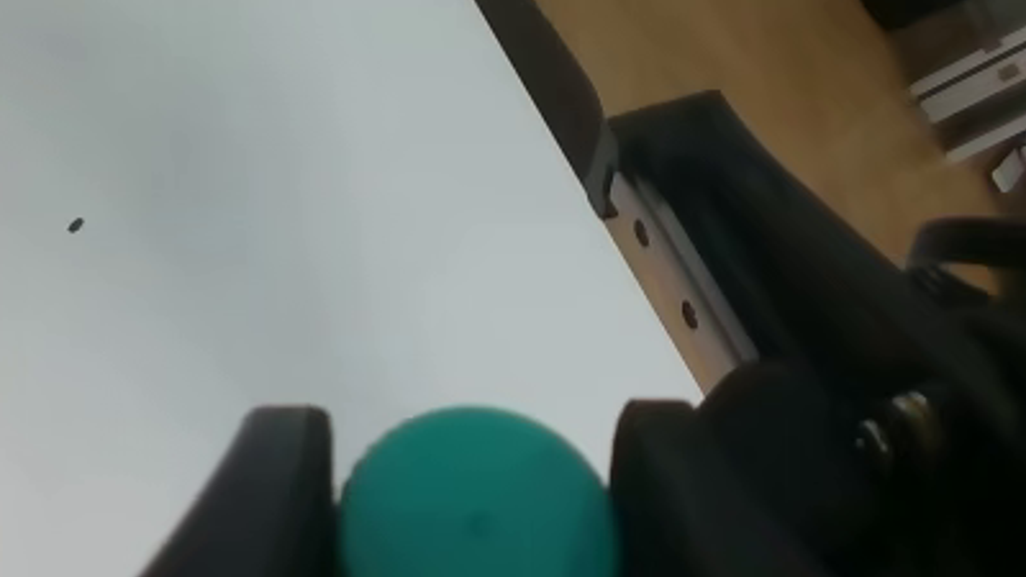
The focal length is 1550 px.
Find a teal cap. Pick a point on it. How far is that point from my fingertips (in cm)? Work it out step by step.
Where the fingertips would meet: at (470, 519), depth ≈ 12.4 cm
Teal cap: at (478, 539), depth ≈ 10.9 cm
Forward = object depth − fingertip depth = 10.9 − 12.4 = -1.5 cm
Right of the fingertips ≈ 0.0 cm
Down from the fingertips ≈ -0.2 cm
Total distance = √(forward² + right² + down²) = √((-1.5)² + 0.0² + (-0.2)²) = 1.5 cm
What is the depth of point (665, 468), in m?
0.107
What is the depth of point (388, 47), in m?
0.682
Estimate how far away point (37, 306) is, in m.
0.468
